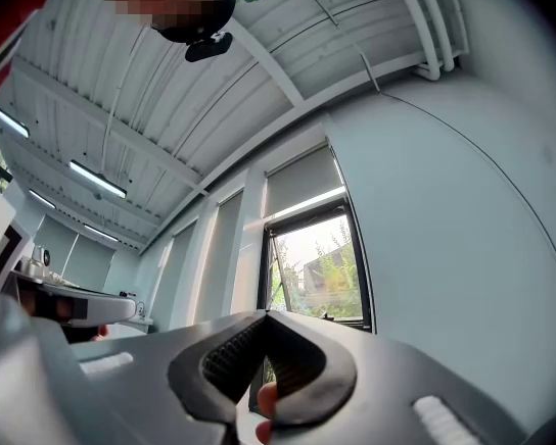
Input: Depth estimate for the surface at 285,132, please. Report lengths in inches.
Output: 59.2
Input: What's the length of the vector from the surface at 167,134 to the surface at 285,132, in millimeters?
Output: 1477
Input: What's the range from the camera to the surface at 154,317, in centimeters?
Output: 196.7
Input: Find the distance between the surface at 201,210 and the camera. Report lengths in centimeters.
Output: 208.1
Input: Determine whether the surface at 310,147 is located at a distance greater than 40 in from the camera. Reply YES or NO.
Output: YES
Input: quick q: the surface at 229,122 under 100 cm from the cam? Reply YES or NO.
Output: NO
